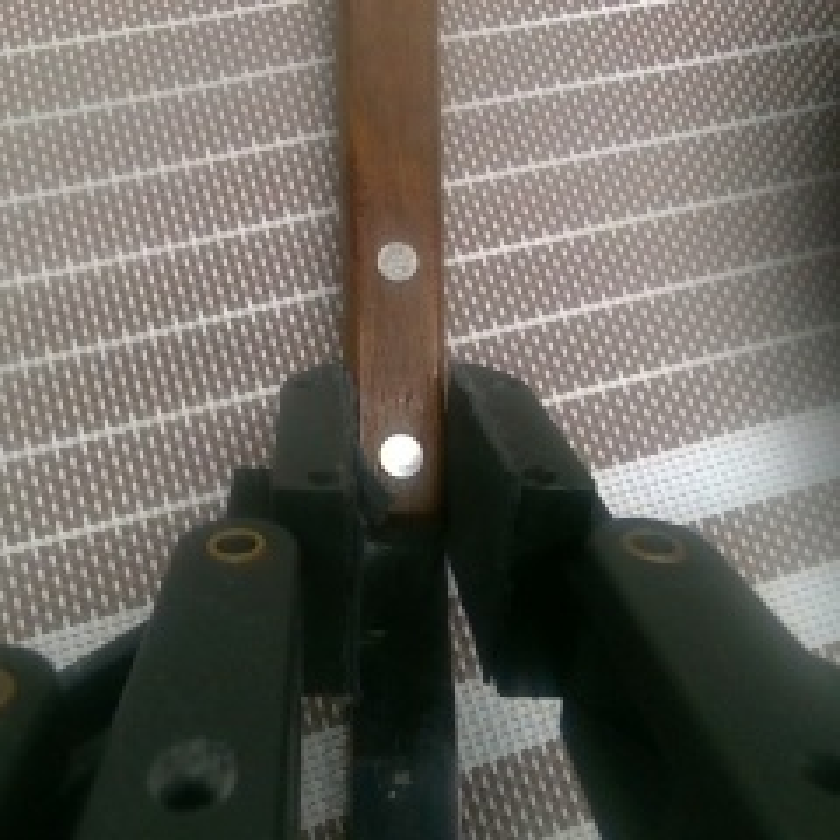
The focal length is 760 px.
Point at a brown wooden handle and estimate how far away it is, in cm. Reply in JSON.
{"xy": [386, 320], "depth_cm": 9.8}
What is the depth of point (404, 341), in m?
0.098
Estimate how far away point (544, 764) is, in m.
0.105
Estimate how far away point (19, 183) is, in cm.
11.6
